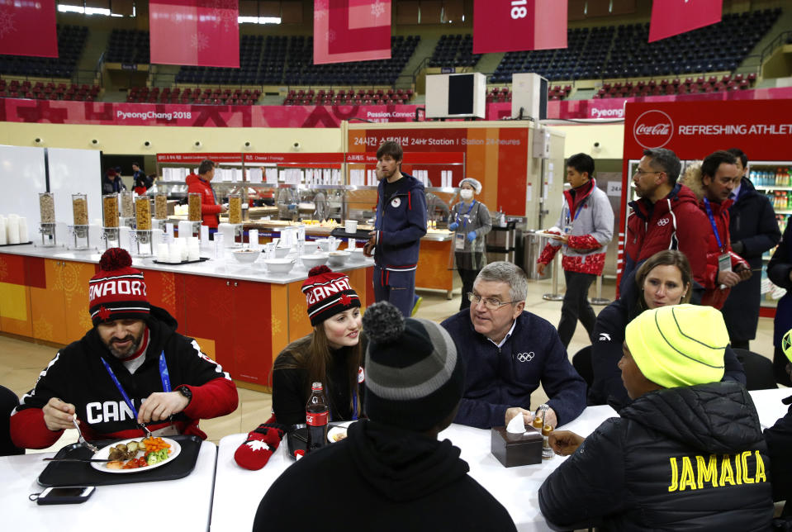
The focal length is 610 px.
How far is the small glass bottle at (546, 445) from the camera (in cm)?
195.1
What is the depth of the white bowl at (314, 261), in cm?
471.9
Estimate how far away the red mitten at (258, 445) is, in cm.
184.7
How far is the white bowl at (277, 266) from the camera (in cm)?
453.9
